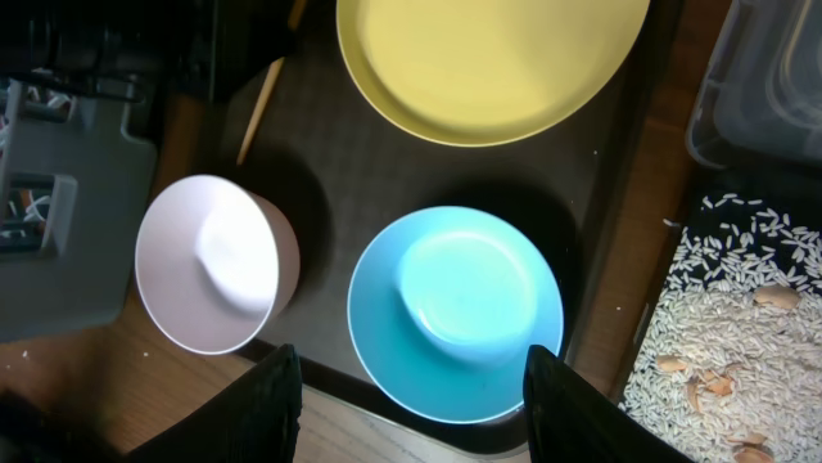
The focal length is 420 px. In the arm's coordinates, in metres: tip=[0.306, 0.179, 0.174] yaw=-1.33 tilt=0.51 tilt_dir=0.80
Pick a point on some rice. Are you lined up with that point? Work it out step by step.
Rice: at (712, 328)
Going straight down, the gripper lands at: (487, 286)
Gap right in the image ≈ 0.123 m
Gap up in the image ≈ -0.019 m
Image right, in the arm's axes = (cos(yaw), sin(yaw)) = (cos(-1.33), sin(-1.33)) = (0.238, -0.971)
Image up, in the arm's axes = (-sin(yaw), cos(yaw)) = (0.971, 0.238)
Move = gap right × image right + gap up × image up = 0.123 × (0.238, -0.971) + (-0.019) × (0.971, 0.238) = (0.011, -0.124) m
Target = tip + move = (0.306, 0.179) + (0.011, -0.124) = (0.317, 0.055) m
Distance to move = √(0.011² + (-0.124)²) = 0.124 m
Lined up (within 0.02 m)? 0.124 ≥ 0.02, so no
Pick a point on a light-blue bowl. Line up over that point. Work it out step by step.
Light-blue bowl: at (455, 302)
Going straight down, the gripper lands at: (487, 286)
Gap right in the image ≈ -0.020 m
Gap up in the image ≈ -0.011 m
Image right, in the arm's axes = (cos(yaw), sin(yaw)) = (cos(-1.33), sin(-1.33)) = (0.238, -0.971)
Image up, in the arm's axes = (-sin(yaw), cos(yaw)) = (0.971, 0.238)
Move = gap right × image right + gap up × image up = -0.020 × (0.238, -0.971) + (-0.011) × (0.971, 0.238) = (-0.015, 0.017) m
Target = tip + move = (0.306, 0.179) + (-0.015, 0.017) = (0.291, 0.196) m
Distance to move = √((-0.015)² + 0.017²) = 0.023 m
Lined up already (within 0.02 m)? 0.023 ≥ 0.02, so no
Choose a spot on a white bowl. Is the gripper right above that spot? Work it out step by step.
White bowl: at (218, 251)
Going straight down, the gripper lands at: (487, 286)
Gap right in the image ≈ -0.207 m
Gap up in the image ≈ 0.017 m
Image right, in the arm's axes = (cos(yaw), sin(yaw)) = (cos(-1.33), sin(-1.33)) = (0.238, -0.971)
Image up, in the arm's axes = (-sin(yaw), cos(yaw)) = (0.971, 0.238)
Move = gap right × image right + gap up × image up = -0.207 × (0.238, -0.971) + 0.017 × (0.971, 0.238) = (-0.033, 0.205) m
Target = tip + move = (0.306, 0.179) + (-0.033, 0.205) = (0.273, 0.384) m
Distance to move = √((-0.033)² + 0.205²) = 0.208 m
Lined up (within 0.02 m)? 0.208 ≥ 0.02, so no
